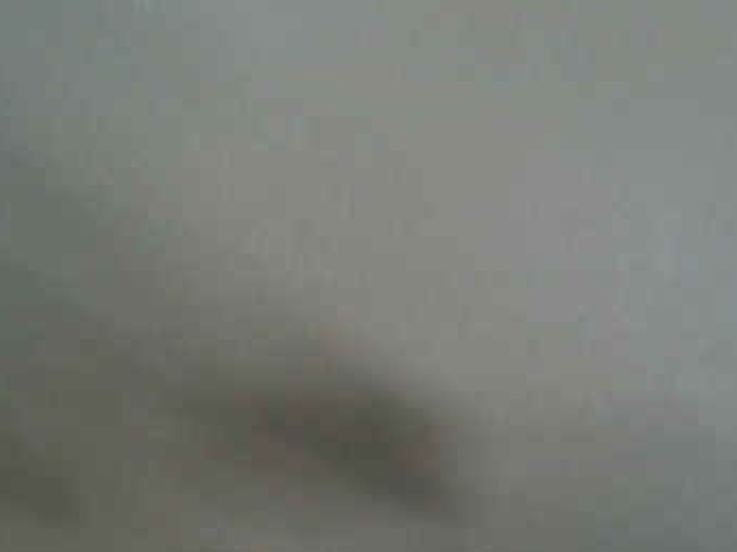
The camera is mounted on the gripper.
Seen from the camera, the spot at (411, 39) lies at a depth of 18.9 cm.
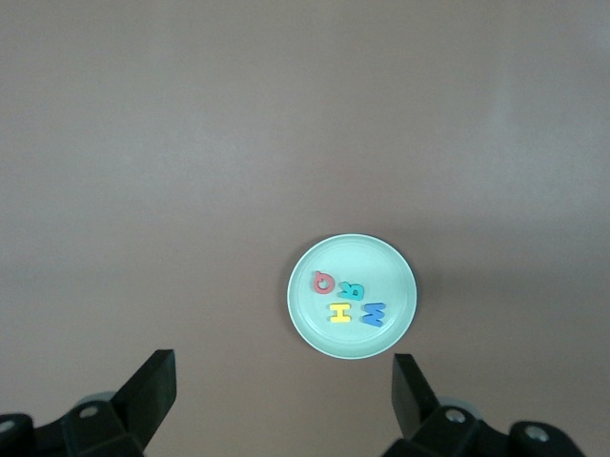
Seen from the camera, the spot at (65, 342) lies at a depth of 61.0 cm.
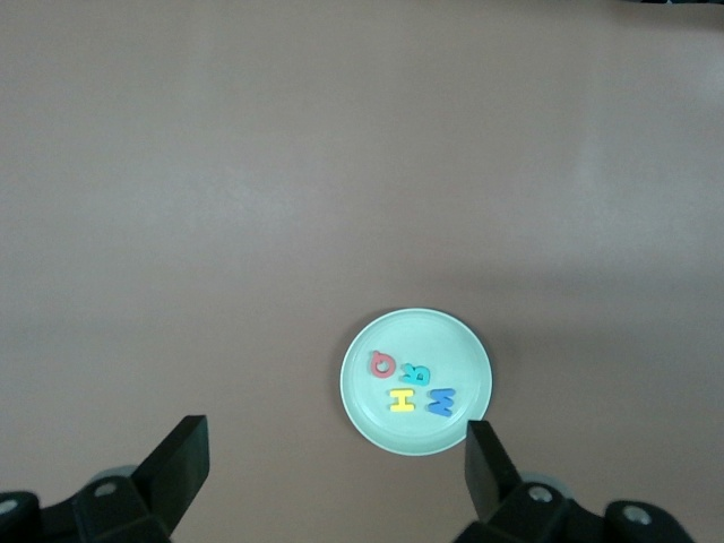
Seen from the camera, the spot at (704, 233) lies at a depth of 58.5 cm.
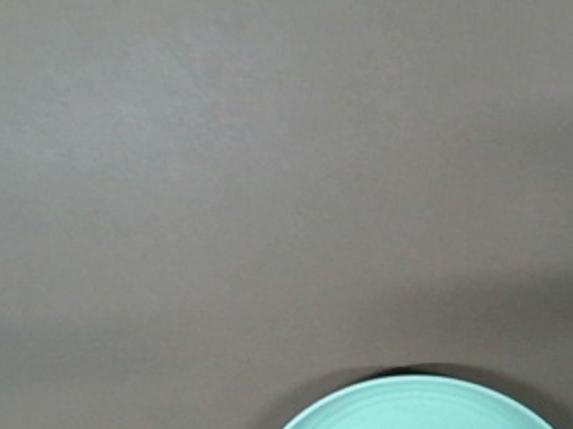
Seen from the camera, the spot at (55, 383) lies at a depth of 44.8 cm.
